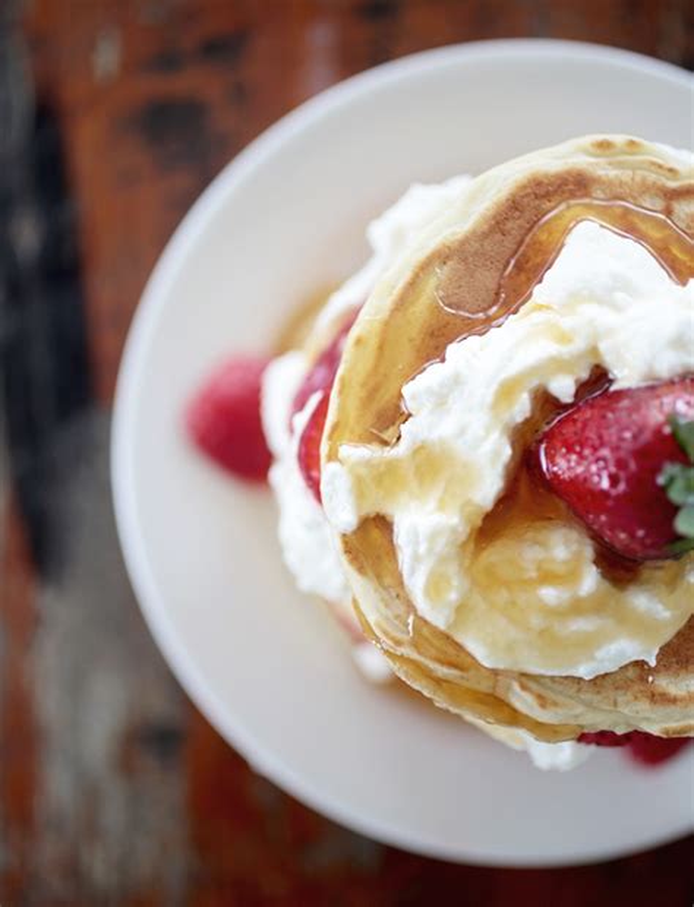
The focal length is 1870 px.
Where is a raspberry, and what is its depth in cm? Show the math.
Location: (232, 417)
Endpoints: (229, 359), (239, 477)
Size in the image = sqrt((239 - 229)**2 + (477 - 359)**2) = 118 px
Real size ~ 2.5 cm
Depth = focal length * real size / size in the image = 1870 * 2.5 / 118 = 39.6 cm
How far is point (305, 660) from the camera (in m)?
0.40
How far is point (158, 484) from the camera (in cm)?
39.4
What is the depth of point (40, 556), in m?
0.43
